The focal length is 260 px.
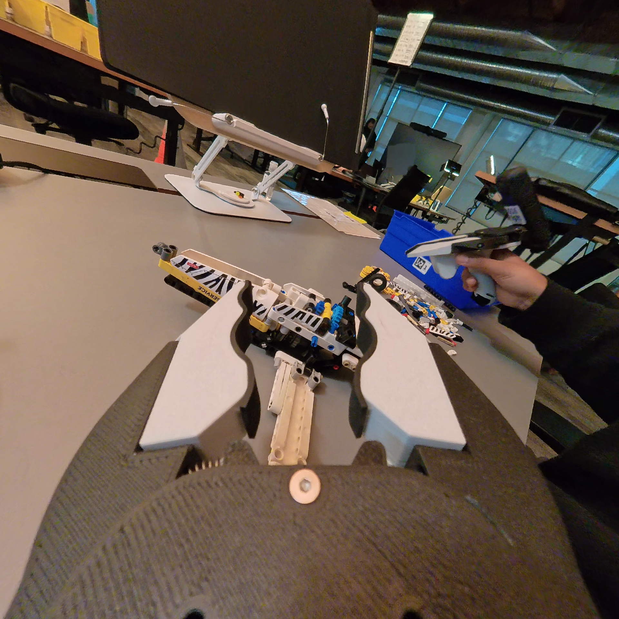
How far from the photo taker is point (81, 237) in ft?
0.860

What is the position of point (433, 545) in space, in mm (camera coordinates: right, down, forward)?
(20, 39, 43)

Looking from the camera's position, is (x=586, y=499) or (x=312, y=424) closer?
(x=312, y=424)

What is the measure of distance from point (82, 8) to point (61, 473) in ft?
7.830

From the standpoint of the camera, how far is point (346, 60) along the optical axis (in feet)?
1.606

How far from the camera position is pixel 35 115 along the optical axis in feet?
4.615

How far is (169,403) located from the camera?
2.75 inches

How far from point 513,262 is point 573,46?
507.8 cm

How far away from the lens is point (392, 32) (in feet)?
14.805

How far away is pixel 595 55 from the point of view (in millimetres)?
3049

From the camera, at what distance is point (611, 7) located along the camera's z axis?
2867mm

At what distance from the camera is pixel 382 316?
0.105 metres

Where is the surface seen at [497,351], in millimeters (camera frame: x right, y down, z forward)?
(329, 74, 454)

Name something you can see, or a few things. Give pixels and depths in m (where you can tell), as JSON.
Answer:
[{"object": "white stand", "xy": [228, 201], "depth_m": 0.510}, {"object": "blue bin", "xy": [417, 238]}, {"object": "grey table", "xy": [83, 268], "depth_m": 0.231}, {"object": "dark screen", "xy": [234, 67], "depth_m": 0.358}, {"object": "toy brick model", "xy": [294, 315], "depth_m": 0.206}]

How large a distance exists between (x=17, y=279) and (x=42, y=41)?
150.1cm

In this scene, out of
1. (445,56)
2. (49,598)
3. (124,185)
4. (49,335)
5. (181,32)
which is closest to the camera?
(49,598)

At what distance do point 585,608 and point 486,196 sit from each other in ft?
7.254

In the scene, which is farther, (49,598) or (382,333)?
(382,333)
